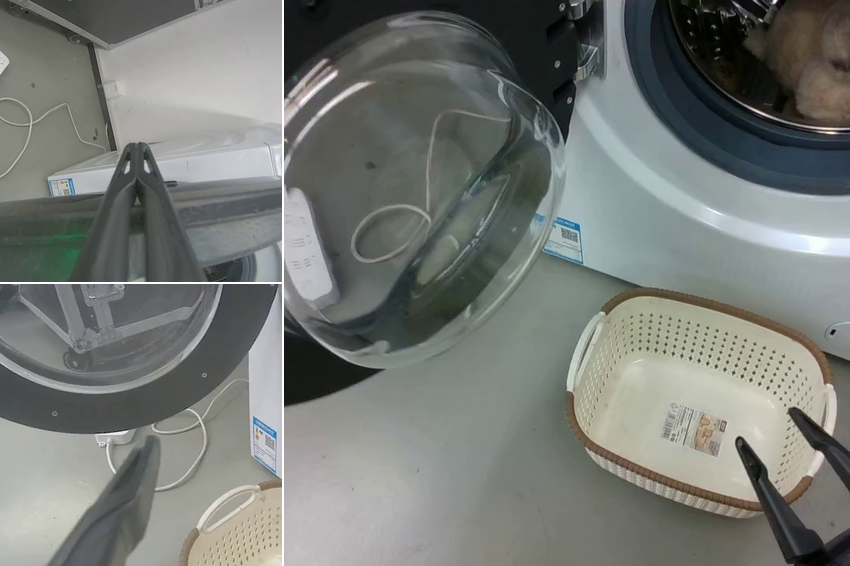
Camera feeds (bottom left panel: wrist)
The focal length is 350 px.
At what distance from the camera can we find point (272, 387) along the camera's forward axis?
1.834ft

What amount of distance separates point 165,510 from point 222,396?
1.441 ft

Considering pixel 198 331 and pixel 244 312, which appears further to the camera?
pixel 244 312

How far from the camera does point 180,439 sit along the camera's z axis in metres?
0.876

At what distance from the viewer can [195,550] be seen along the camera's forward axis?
45.6 centimetres

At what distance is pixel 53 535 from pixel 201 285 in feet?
1.835

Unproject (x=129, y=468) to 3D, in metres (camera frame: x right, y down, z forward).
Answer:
(-0.003, 0.012, 0.098)

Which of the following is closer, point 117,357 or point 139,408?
point 117,357

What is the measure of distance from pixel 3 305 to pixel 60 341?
0.062 metres

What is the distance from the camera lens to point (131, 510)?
0.086 m

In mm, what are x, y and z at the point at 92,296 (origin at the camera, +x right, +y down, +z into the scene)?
(-48, -130, 369)

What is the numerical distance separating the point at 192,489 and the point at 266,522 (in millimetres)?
222

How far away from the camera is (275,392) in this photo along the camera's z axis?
556mm

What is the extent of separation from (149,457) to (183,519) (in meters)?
0.597

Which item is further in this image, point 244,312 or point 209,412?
point 209,412

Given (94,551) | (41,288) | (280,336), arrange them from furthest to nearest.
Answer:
(280,336) > (41,288) > (94,551)

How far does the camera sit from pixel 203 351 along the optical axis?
1.502 feet

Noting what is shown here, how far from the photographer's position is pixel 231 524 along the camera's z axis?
1.610 ft

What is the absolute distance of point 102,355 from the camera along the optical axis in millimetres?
394

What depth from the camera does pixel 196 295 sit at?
36.0 cm

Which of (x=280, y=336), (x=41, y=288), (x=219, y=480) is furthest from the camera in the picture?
(x=219, y=480)

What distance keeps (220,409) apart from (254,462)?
241 mm

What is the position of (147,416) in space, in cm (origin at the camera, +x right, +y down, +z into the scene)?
(0.9, -1.3, 50.9)
